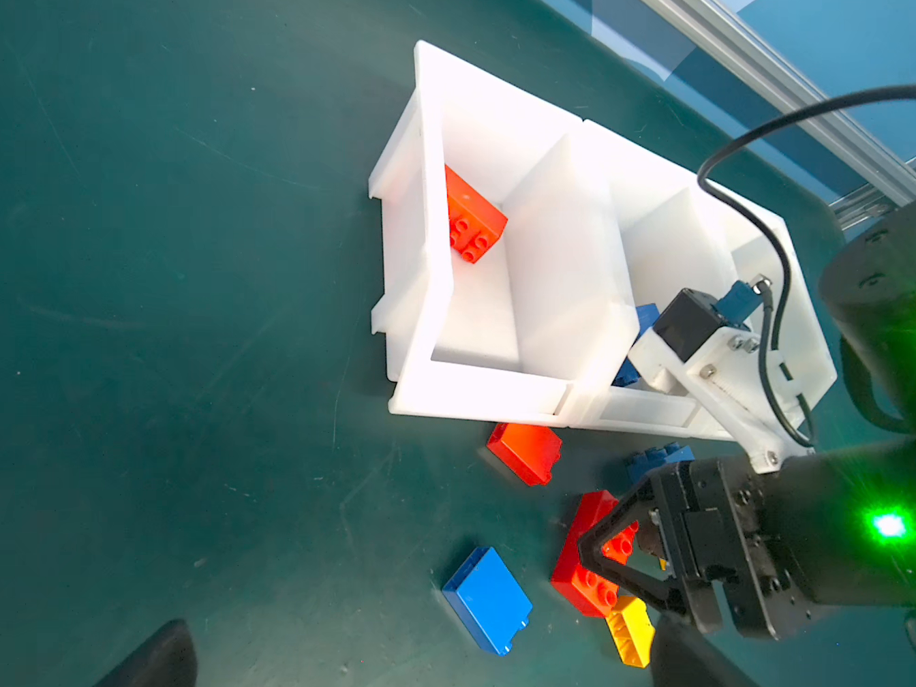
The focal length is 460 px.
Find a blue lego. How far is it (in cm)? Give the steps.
Pixel: (486, 596)
Edge pixels: (462, 621), (517, 583)
Apparent span = √((517 - 462)² + (621 - 583)²) = 67 px
Actual span ≈ 3.4 cm
Distance = focal length · actual span / apparent span = 460 · 3.4 / 67 = 23.3 cm
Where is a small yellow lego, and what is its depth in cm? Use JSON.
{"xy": [631, 628], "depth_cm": 27.0}
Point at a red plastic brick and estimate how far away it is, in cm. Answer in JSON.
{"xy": [477, 221], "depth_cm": 29.0}
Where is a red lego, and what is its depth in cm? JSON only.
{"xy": [586, 588], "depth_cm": 26.1}
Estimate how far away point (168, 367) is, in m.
0.21
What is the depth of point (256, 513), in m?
0.21
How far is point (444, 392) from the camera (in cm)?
23.2
